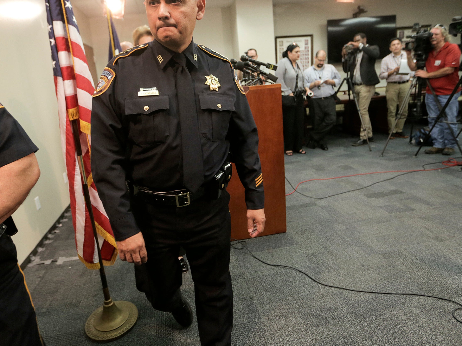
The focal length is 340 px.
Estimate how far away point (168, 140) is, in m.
1.606
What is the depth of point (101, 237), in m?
2.225
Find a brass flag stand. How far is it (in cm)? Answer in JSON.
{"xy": [111, 310], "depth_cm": 216.8}
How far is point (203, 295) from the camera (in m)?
1.777
